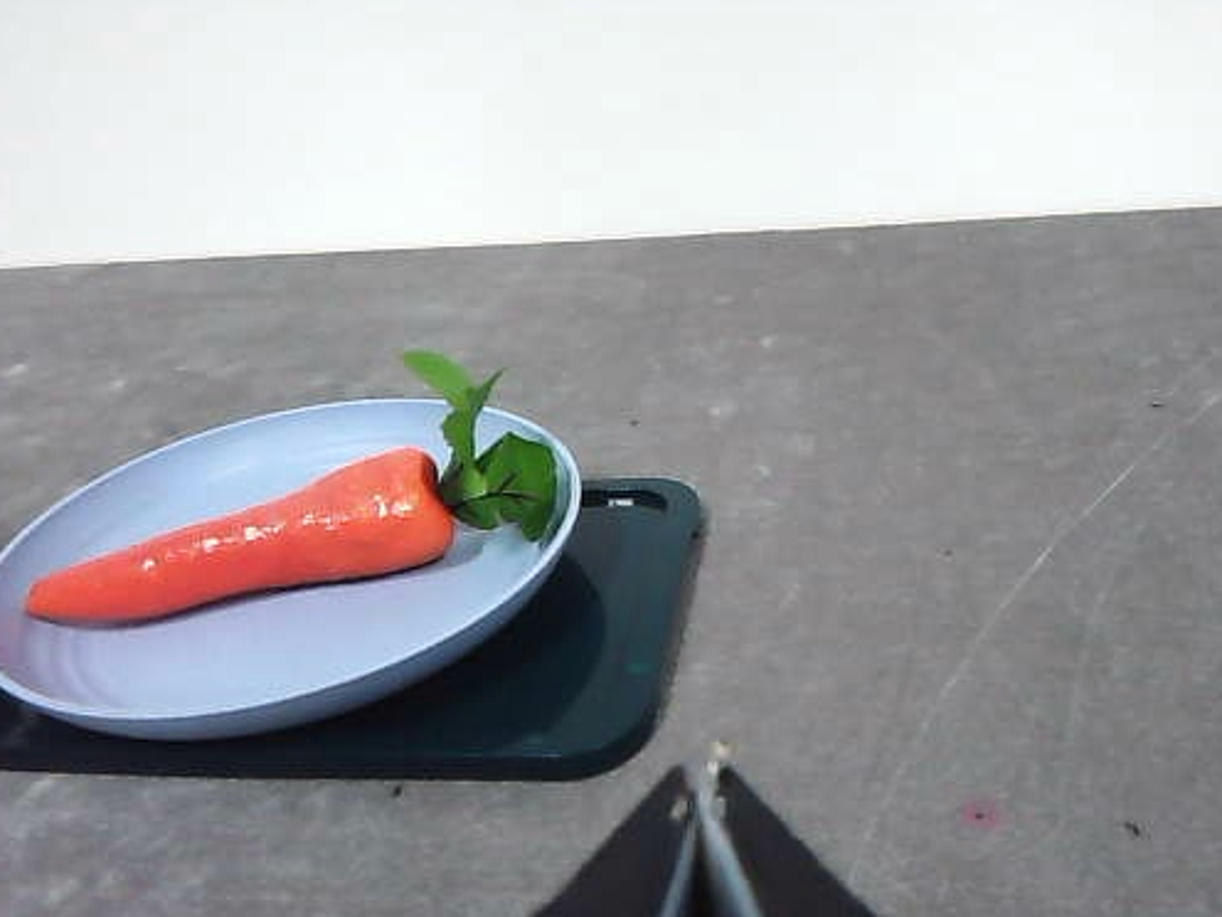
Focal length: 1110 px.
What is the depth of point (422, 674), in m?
0.328
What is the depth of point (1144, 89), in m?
0.670
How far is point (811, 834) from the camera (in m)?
0.290
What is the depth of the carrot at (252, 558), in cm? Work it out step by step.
Actual size ≈ 12.8 cm
Edges: (66, 620), (440, 496)
Size in pixels = √((440 - 66)² + (620 - 496)²) = 394 px
Distance = focal length × actual size / size in pixels = 1110 × 12.8 / 394 = 36.1 cm
